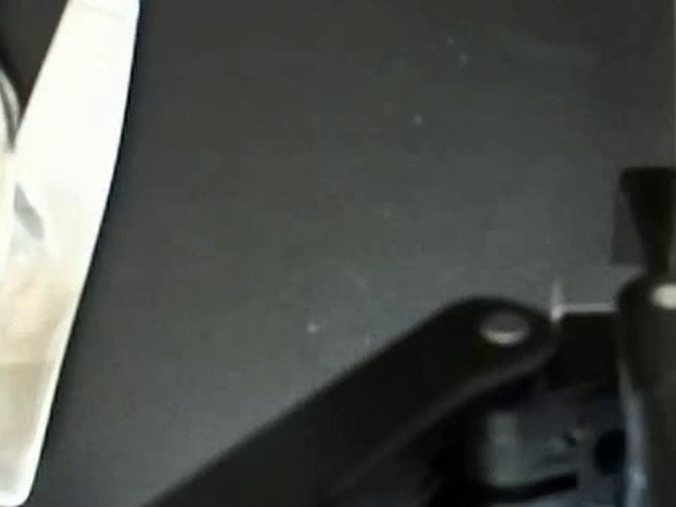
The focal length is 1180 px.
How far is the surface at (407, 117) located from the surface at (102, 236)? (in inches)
2.4in
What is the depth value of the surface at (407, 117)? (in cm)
20.6cm
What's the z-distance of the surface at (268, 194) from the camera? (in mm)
217mm
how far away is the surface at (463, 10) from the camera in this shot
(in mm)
195mm
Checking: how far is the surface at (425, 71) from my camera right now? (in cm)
20.1cm
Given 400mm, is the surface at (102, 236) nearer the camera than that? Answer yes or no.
yes
